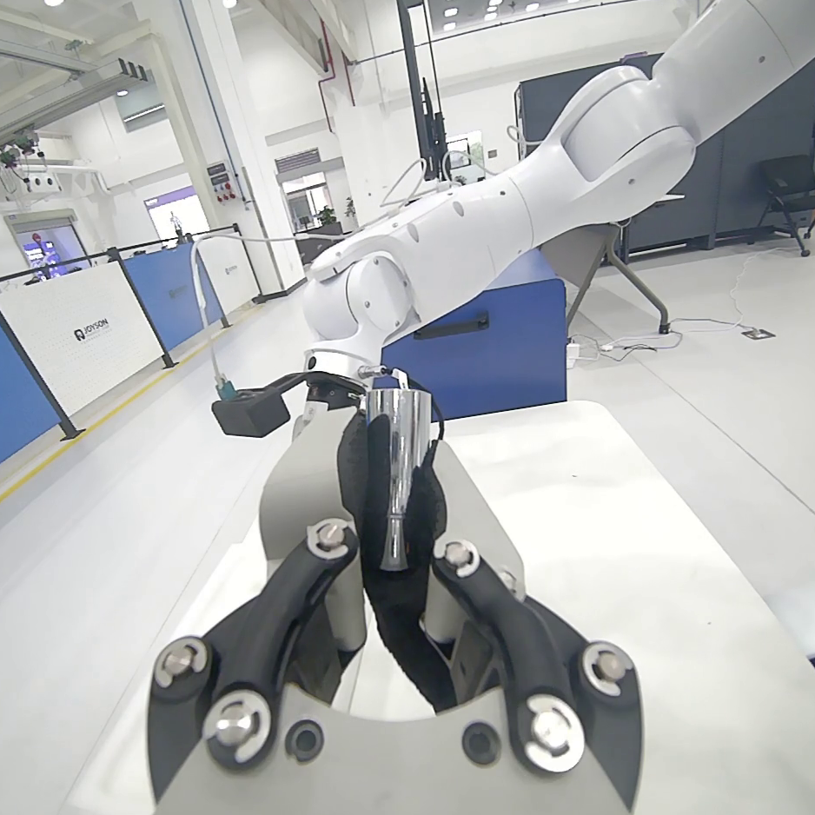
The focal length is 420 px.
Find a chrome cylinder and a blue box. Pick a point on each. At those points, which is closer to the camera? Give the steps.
Chrome cylinder: pixel (406, 408), depth ≈ 12.2 cm
Blue box: pixel (494, 354), depth ≈ 78.0 cm
Depths: 12.2 < 78.0
Closer: chrome cylinder
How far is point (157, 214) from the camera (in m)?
5.502
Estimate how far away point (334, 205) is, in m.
6.997
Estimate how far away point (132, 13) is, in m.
3.947
